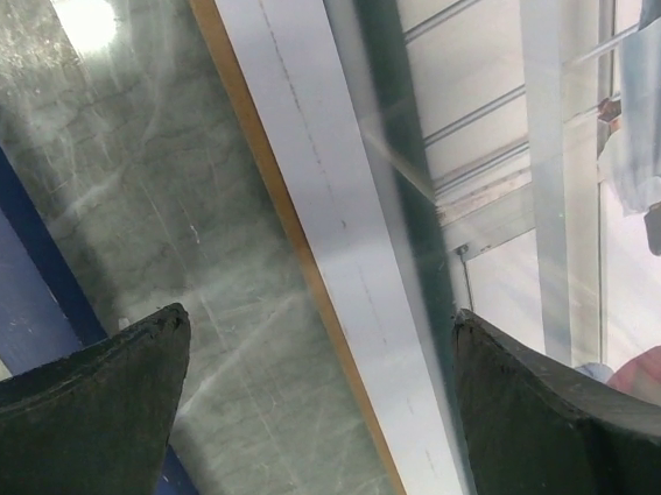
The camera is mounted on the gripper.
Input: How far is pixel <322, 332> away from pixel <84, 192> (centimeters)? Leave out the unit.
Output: 9.1
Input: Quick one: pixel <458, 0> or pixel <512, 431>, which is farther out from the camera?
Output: pixel <458, 0>
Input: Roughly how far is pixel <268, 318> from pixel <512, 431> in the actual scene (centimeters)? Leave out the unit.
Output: 9.9
